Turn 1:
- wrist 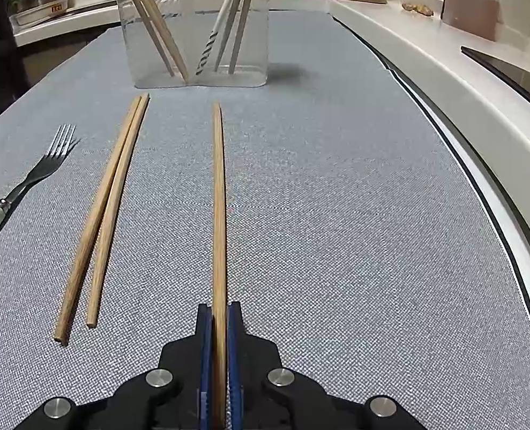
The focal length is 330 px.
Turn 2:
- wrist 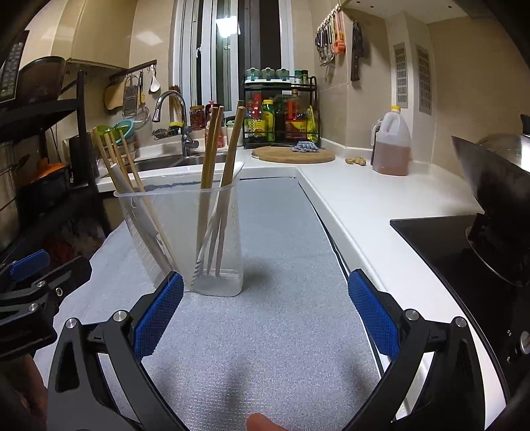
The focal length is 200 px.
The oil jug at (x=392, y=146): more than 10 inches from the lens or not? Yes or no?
Yes
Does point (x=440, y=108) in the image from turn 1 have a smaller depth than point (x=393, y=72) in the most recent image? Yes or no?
Yes
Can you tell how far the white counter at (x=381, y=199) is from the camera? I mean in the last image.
About 16.3 inches
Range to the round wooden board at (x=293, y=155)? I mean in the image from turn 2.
About 29.5 inches
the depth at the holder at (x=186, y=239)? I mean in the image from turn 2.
About 9.2 inches
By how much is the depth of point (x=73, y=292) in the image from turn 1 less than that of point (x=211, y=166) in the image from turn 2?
1.6 inches
